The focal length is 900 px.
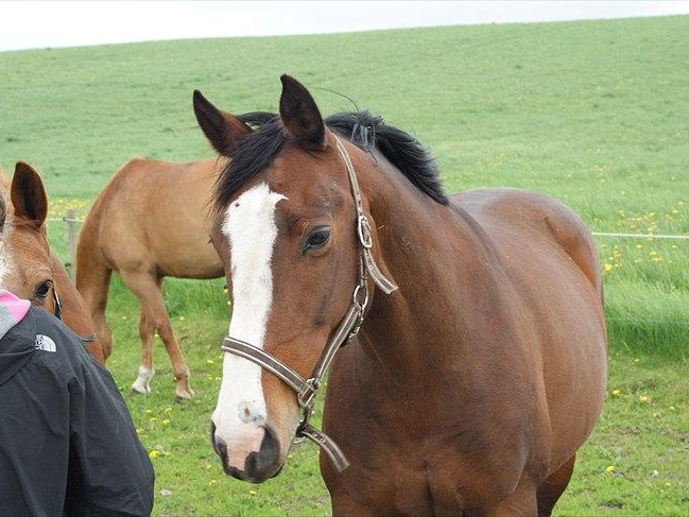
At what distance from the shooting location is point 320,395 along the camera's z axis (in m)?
7.15

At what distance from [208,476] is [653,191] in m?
9.90

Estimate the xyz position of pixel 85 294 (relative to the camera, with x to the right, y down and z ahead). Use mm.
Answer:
(-2308, 322, 8079)

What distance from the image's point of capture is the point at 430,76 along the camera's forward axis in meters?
30.3

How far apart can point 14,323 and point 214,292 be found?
7407 millimetres

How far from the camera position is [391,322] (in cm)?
277

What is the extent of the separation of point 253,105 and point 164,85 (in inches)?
291

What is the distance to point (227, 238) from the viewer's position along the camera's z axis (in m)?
2.35

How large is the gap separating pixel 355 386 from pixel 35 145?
913 inches

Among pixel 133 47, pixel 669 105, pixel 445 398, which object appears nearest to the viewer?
pixel 445 398

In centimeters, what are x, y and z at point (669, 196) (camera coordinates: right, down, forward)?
(465, -88, 1287)

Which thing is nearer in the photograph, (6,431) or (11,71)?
(6,431)

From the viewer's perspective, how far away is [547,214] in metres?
4.70

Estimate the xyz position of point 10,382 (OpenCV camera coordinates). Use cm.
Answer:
(-68, 25, 185)

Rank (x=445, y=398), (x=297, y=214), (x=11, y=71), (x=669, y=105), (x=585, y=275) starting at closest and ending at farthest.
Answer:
(x=297, y=214) < (x=445, y=398) < (x=585, y=275) < (x=669, y=105) < (x=11, y=71)

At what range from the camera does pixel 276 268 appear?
2286 millimetres

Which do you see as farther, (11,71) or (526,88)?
(11,71)

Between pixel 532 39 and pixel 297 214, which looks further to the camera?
pixel 532 39

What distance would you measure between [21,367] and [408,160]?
1542mm

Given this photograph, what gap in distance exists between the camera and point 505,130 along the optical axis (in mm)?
22713

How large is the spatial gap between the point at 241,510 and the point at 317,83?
24536 millimetres

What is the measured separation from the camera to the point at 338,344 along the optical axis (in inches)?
96.0

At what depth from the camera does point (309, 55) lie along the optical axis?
35991 mm
